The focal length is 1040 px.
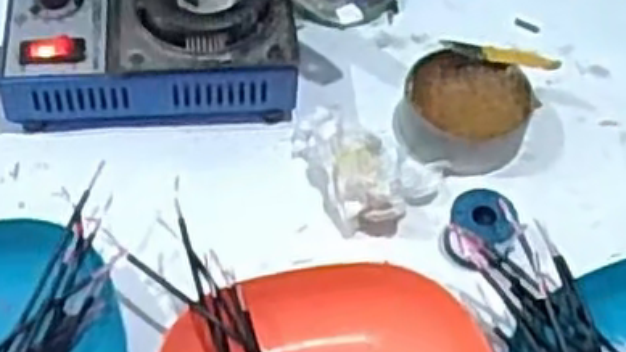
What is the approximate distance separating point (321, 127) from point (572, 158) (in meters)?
0.131

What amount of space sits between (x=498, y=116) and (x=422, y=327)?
0.128 metres

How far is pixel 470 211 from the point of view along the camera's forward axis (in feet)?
1.615

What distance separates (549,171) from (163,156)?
19.5 centimetres

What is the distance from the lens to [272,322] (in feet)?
1.534

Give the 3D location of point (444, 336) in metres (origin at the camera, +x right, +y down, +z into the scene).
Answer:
(0.055, 0.067, 0.450)

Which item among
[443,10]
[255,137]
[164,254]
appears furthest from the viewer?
[443,10]

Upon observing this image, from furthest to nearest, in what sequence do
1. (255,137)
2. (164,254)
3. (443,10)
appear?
1. (443,10)
2. (255,137)
3. (164,254)

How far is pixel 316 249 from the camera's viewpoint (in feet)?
1.654

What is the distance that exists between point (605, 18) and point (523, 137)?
0.353 feet

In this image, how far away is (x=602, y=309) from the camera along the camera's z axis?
1.585 feet

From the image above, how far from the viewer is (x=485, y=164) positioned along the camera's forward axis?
1.735 ft

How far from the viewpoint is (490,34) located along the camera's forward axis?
593mm

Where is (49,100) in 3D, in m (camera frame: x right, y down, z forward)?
(-0.133, -0.038, 0.515)

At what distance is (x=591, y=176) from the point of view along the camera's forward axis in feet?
1.762

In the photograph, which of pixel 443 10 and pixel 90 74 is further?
pixel 443 10

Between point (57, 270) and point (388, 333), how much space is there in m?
0.146

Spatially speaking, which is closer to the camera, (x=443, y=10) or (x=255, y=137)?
(x=255, y=137)

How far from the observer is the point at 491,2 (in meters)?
0.609

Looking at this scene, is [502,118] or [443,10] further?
[443,10]

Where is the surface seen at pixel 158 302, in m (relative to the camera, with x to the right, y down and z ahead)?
(-0.071, 0.058, 0.481)

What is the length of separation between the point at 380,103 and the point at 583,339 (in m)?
0.171

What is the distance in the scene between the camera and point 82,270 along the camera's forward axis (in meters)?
0.455
